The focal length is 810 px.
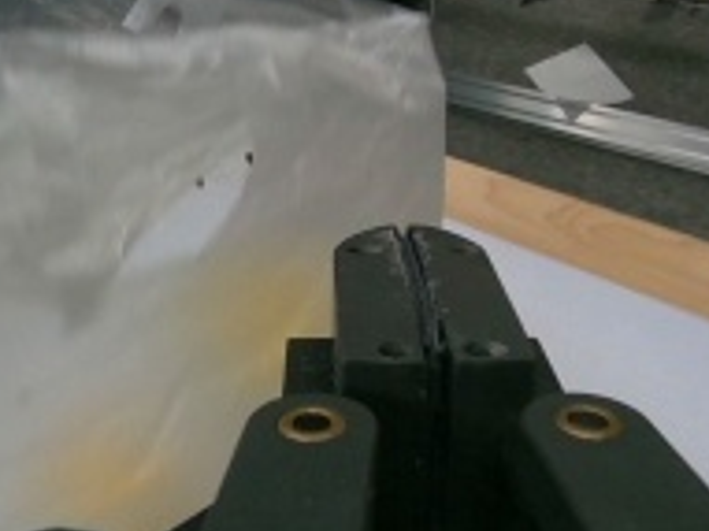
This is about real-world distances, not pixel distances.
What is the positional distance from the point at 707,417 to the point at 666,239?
0.132m

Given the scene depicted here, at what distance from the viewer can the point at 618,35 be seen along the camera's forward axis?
1.583 m

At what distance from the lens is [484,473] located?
83 millimetres

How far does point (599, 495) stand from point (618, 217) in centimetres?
47.0

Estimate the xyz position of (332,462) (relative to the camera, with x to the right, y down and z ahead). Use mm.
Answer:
(-2, 17, 70)

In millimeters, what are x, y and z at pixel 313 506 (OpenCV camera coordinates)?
(-3, 19, 64)

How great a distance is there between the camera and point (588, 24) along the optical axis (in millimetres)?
1627

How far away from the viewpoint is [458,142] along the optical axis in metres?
1.525

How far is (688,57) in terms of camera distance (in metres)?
1.490

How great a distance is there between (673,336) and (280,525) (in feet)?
1.328

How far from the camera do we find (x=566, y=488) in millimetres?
66

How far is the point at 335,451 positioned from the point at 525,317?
0.402 metres

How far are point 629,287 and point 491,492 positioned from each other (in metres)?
0.417

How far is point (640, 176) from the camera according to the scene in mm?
1359

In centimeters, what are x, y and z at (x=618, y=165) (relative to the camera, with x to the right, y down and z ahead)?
(45.3, -17.2, 138.8)

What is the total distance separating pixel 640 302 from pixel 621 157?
1015mm

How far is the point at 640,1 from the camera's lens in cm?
162.7

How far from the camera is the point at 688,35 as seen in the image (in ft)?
5.008
